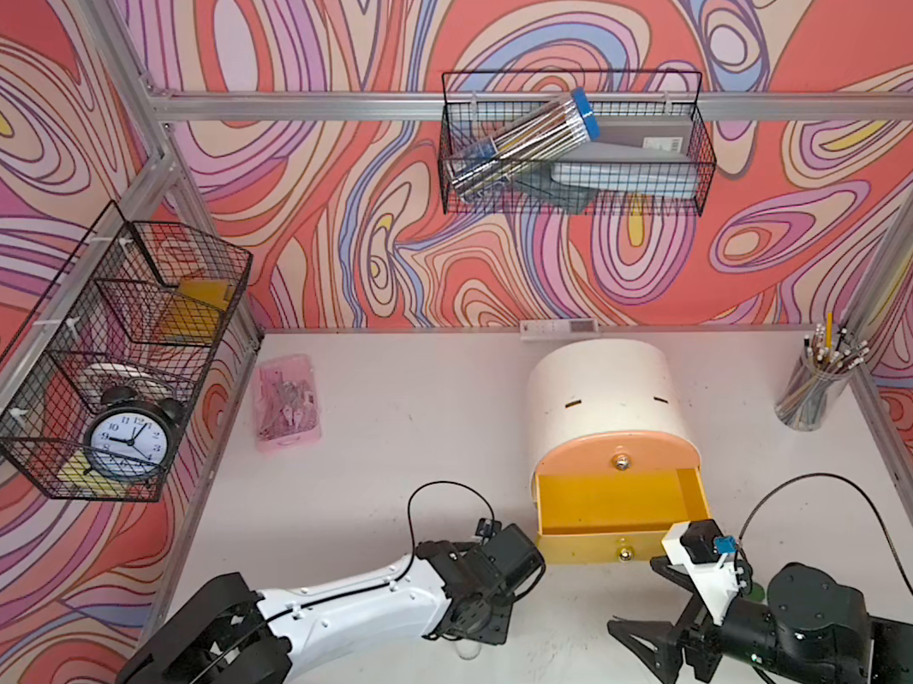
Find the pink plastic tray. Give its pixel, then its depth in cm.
(288, 417), 107.3 cm
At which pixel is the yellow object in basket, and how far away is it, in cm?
(194, 312), 79.6 cm
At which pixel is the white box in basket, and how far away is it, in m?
(627, 156), 0.901 m
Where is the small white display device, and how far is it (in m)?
(528, 330), 1.214 m
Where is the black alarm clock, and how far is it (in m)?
(128, 440), 0.688 m
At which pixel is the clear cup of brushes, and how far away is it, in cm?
(814, 386), 100.4 cm
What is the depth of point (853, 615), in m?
0.483
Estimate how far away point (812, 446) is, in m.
1.073
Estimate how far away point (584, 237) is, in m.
1.111
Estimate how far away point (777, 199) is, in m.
1.058
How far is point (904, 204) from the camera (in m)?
1.056
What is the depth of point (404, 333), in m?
1.258
